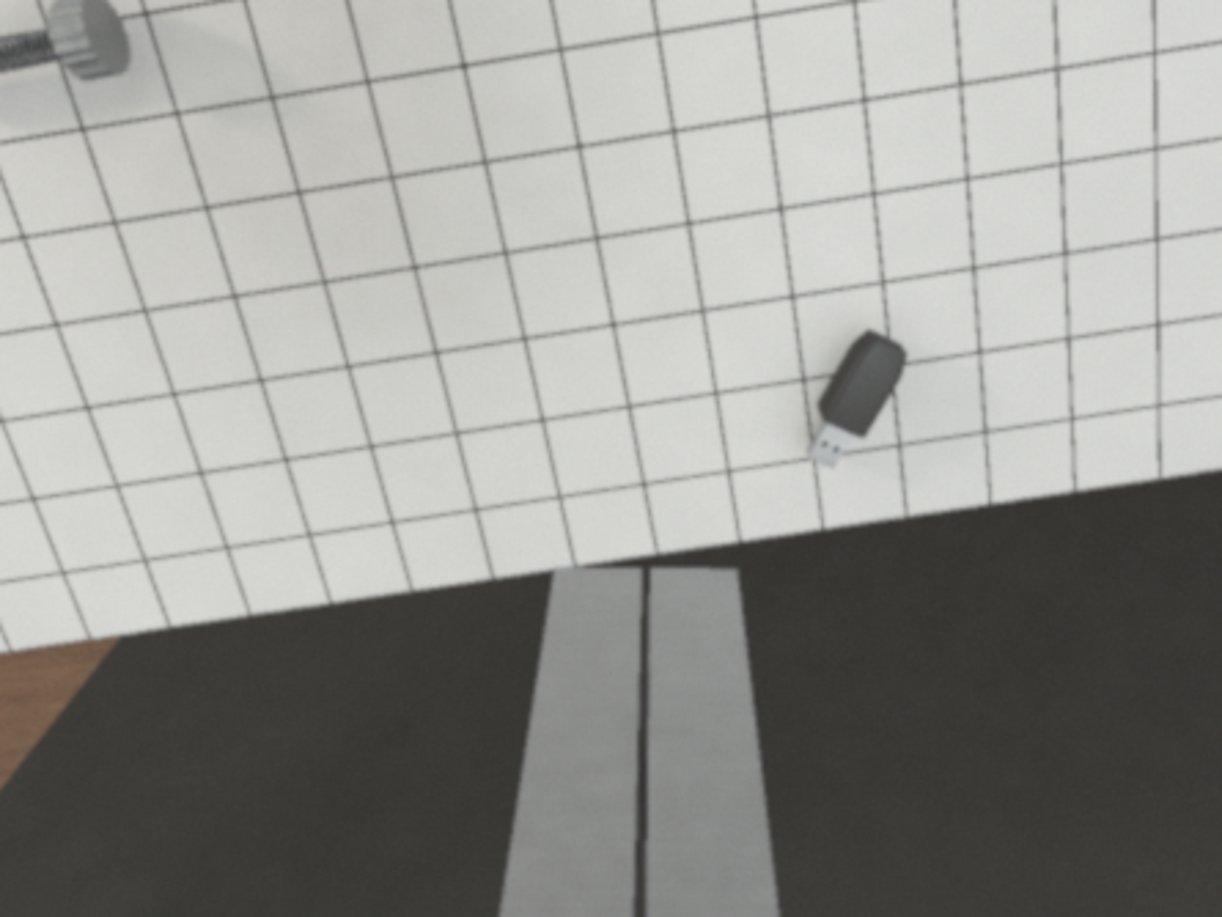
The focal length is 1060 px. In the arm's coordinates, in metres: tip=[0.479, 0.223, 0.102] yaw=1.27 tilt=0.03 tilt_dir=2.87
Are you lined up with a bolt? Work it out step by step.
Bolt: pixel (70, 37)
Where the gripper would land: (653, 204)
Gap right in the image ≈ -0.131 m
Gap up in the image ≈ 0.040 m
Image right, in the arm's axes = (cos(yaw), sin(yaw)) = (cos(1.27), sin(1.27)) = (0.296, 0.955)
Image up, in the arm's axes = (-sin(yaw), cos(yaw)) = (-0.955, 0.296)
Move = gap right × image right + gap up × image up = -0.131 × (0.296, 0.955) + 0.040 × (-0.955, 0.296) = (-0.077, -0.113) m
New position = tip + move = (0.479, 0.223) + (-0.077, -0.113) = (0.402, 0.110) m
Distance to move = √((-0.077)² + (-0.113)²) = 0.137 m
Lined up (within 0.02 m)? 0.137 ≥ 0.02, so no
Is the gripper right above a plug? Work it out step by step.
Plug: pixel (855, 393)
Where the gripper would land: (653, 204)
Gap right in the image ≈ 0.054 m
Gap up in the image ≈ -0.047 m
Image right, in the arm's axes = (cos(yaw), sin(yaw)) = (cos(1.27), sin(1.27)) = (0.296, 0.955)
Image up, in the arm's axes = (-sin(yaw), cos(yaw)) = (-0.955, 0.296)
Move = gap right × image right + gap up × image up = 0.054 × (0.296, 0.955) + (-0.047) × (-0.955, 0.296) = (0.061, 0.038) m
New position = tip + move = (0.479, 0.223) + (0.061, 0.038) = (0.540, 0.261) m
Distance to move = √(0.061² + 0.038²) = 0.072 m
Lined up (within 0.02 m)? 0.072 ≥ 0.02, so no
